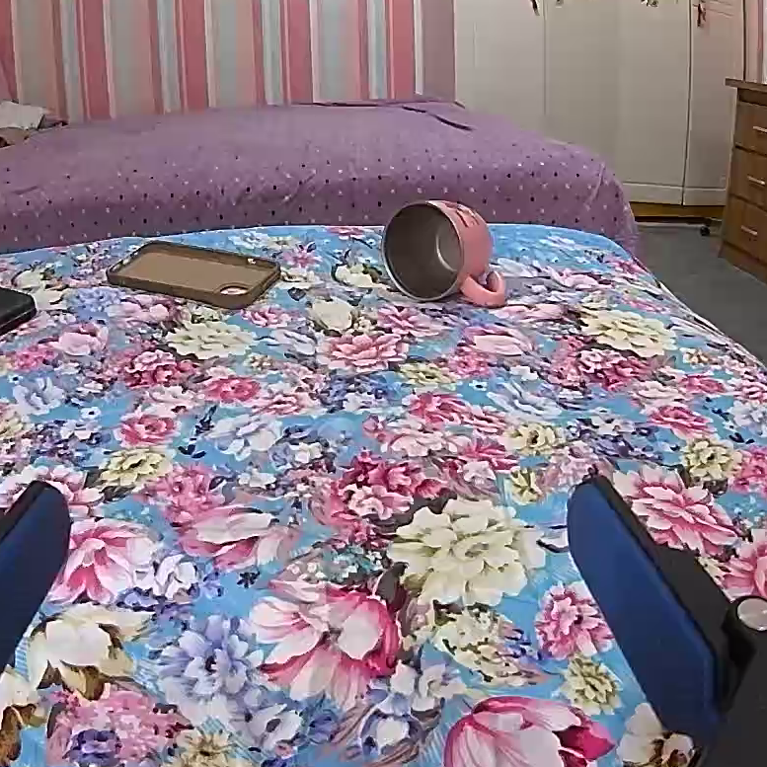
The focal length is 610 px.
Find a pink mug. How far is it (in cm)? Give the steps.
Position in the image: (437, 264)
Opposite edges: (383, 246), (491, 256)
Size in pixels = sqrt((491 - 383)^2 + (256 - 246)^2) = 108 px
Actual size ≈ 8.9 cm
Depth = focal length * actual size / size in pixels = 610 * 8.9 / 108 = 50.3 cm
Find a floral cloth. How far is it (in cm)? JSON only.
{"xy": [274, 478], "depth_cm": 28.5}
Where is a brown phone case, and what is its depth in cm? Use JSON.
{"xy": [194, 271], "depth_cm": 52.9}
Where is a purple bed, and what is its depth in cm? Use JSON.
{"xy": [215, 173], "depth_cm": 114.7}
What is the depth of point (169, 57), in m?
2.823
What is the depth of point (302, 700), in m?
0.172
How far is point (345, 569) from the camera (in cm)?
22.3
